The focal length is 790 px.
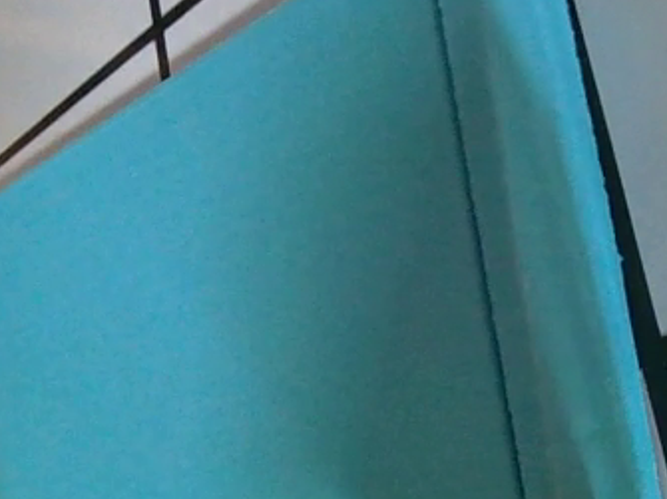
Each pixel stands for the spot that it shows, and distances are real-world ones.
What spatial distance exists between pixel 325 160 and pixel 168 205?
39mm

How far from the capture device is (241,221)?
0.407 ft

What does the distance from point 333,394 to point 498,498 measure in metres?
0.03

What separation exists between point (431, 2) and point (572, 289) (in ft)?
0.13

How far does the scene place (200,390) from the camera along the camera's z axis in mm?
130

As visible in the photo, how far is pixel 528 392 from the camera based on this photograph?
85mm

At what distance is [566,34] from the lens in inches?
4.43

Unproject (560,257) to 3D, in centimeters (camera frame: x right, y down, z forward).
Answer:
(2.7, 0.1, 9.2)

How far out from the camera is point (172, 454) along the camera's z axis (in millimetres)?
135

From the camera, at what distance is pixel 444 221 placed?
0.10 metres

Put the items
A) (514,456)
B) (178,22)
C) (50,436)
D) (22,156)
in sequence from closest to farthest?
(514,456) < (50,436) < (178,22) < (22,156)

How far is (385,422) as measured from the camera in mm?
100

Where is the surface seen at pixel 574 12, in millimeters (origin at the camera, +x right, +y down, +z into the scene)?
(36, -35, 115)

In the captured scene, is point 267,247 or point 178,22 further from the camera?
point 178,22

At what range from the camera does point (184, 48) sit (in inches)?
7.36

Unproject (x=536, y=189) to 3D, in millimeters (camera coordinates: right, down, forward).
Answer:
(24, -7, 92)

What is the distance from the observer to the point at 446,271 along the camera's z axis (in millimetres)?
94

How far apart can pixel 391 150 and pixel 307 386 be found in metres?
0.04

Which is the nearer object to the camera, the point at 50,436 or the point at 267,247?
the point at 267,247

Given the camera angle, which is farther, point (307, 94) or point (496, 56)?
point (307, 94)

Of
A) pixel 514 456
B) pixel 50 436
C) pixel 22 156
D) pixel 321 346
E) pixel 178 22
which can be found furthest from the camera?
pixel 22 156

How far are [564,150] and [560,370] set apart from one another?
0.03 meters
